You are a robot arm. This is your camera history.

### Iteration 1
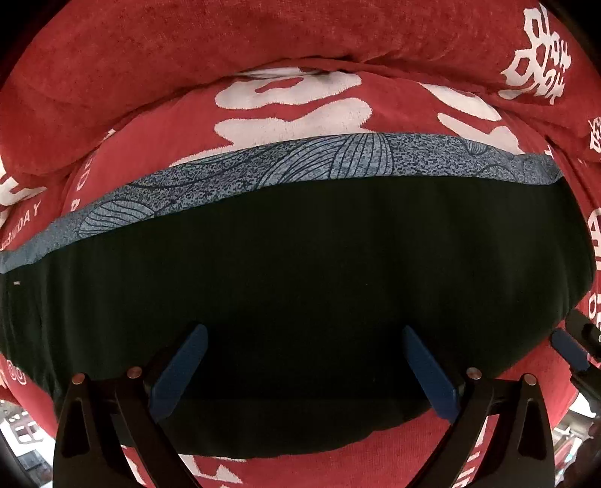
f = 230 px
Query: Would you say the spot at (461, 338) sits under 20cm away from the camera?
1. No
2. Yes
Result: 2. Yes

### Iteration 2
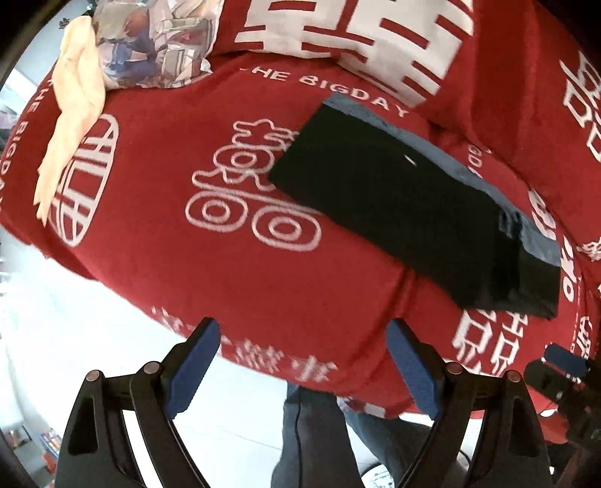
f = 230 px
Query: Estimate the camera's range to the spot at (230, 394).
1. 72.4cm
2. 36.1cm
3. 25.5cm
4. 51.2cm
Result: 1. 72.4cm
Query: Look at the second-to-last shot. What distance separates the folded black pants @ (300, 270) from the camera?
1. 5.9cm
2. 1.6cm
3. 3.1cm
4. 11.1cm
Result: 4. 11.1cm
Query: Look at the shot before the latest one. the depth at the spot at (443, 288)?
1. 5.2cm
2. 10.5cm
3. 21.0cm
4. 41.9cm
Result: 2. 10.5cm
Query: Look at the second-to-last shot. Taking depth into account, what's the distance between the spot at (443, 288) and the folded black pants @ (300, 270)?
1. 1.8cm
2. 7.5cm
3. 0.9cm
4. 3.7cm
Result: 2. 7.5cm
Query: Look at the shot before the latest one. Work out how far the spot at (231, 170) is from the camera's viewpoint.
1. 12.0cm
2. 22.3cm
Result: 1. 12.0cm
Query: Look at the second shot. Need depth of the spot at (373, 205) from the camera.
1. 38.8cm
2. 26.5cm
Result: 2. 26.5cm
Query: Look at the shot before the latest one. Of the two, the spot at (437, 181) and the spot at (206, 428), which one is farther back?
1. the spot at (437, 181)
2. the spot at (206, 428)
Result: 1. the spot at (437, 181)
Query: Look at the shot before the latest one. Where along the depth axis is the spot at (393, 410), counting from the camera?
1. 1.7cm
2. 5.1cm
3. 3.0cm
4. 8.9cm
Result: 4. 8.9cm
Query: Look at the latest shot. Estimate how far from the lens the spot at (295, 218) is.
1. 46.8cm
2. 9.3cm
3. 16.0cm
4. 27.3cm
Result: 4. 27.3cm
